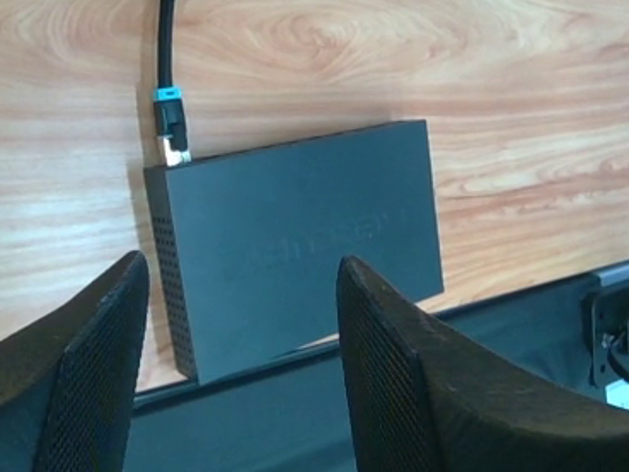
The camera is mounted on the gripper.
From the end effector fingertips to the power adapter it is 0.161 m.
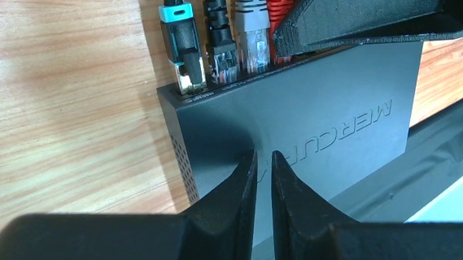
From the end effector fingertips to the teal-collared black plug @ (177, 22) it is 0.071 m.
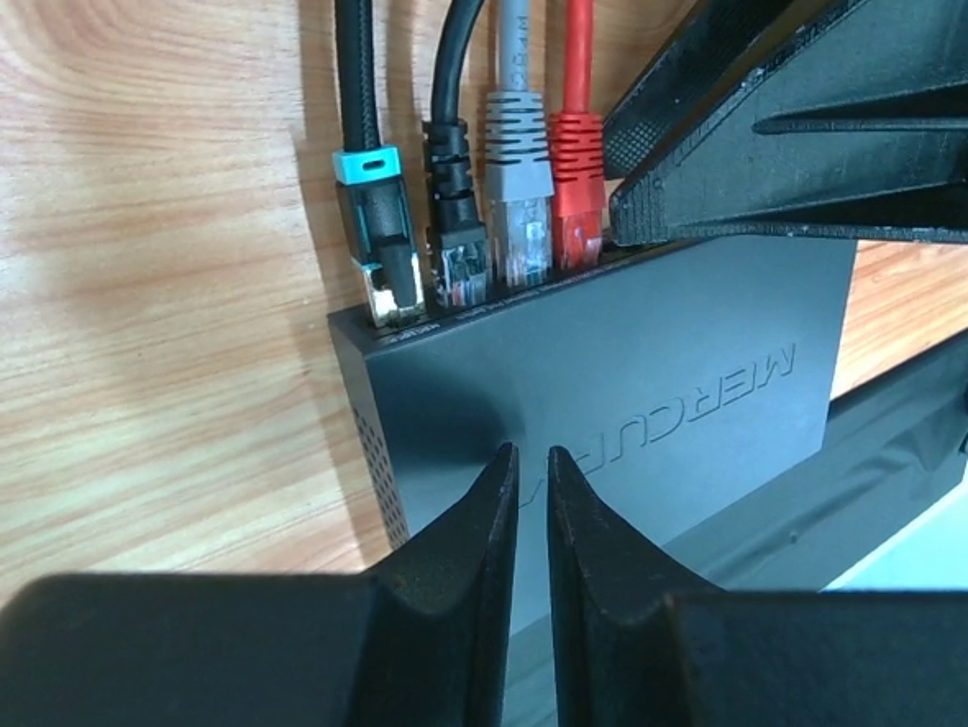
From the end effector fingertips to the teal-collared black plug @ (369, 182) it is 0.070 m.
